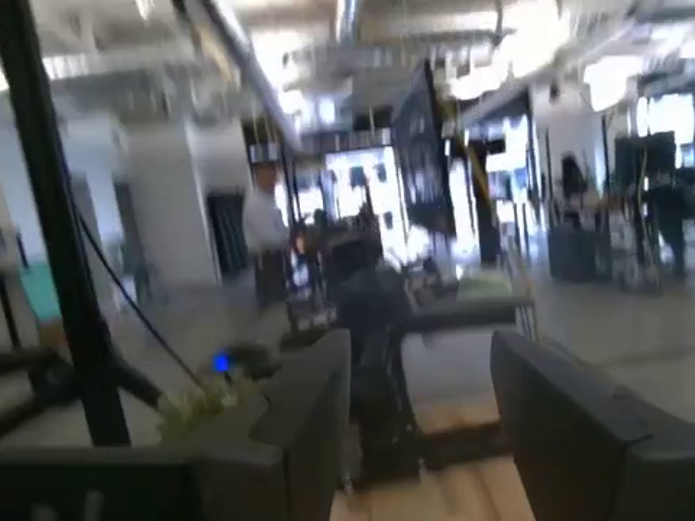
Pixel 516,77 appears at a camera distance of 466.3 cm.
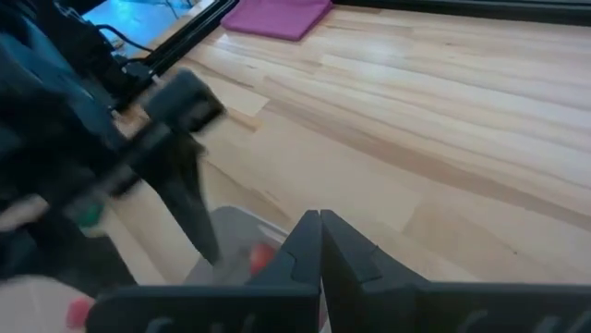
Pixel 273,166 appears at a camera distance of 38.3 cm.
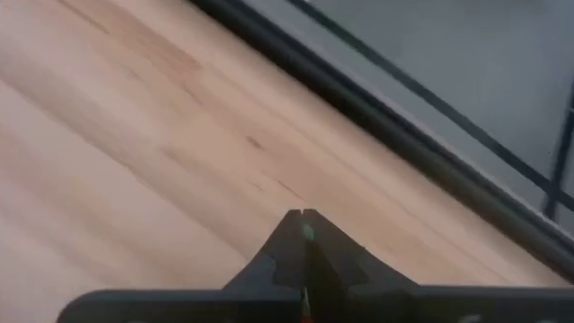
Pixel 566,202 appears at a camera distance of 149.9 cm.
